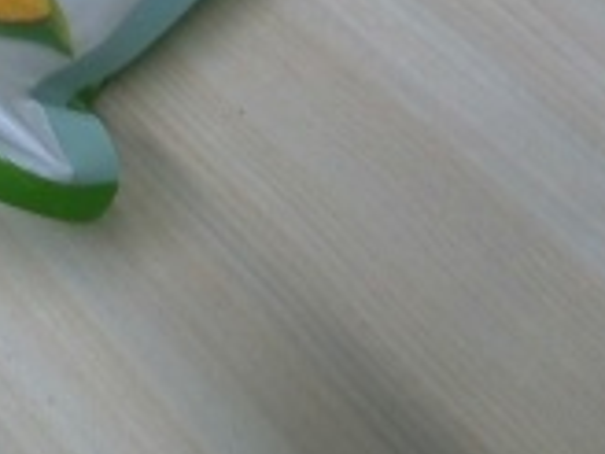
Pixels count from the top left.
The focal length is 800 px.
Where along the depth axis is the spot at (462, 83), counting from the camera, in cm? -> 17.9 centimetres
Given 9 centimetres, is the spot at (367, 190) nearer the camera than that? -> no
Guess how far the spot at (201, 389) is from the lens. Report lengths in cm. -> 16.9 centimetres
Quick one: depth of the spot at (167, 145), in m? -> 0.184 metres
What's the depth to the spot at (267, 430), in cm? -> 16.5 centimetres
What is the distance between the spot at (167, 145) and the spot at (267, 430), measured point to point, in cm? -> 6.7 centimetres
